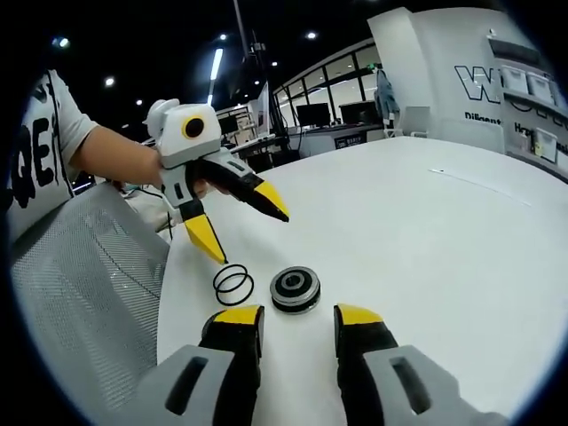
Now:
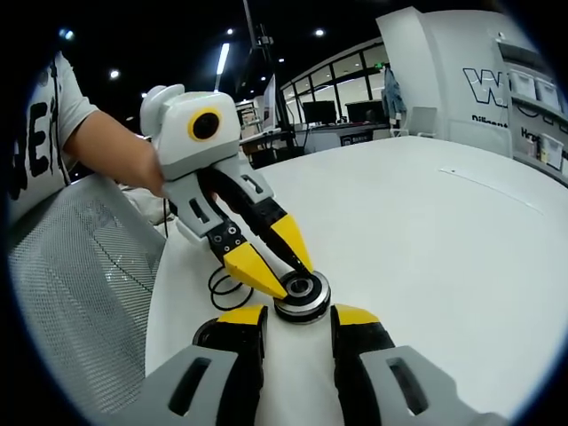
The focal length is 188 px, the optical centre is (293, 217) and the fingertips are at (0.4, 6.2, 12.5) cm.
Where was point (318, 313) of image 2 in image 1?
[310, 303]
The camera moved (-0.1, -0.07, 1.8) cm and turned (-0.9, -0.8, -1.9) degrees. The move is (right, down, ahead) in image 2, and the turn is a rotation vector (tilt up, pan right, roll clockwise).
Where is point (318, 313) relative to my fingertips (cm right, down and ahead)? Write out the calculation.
Same point in image 1: (310, 303)
Lens distortion: too large to triangulate
Estimated depth ≈ 11.9 cm
Right of the camera ≈ 1.8 cm
Down from the camera ≈ 6.7 cm
Offset = (right, down, depth) - fingertips = (1.8, 6.7, 11.9) - (0.4, 6.2, 12.5) = (1.4, 0.5, -0.6) cm
Between the fingers? yes
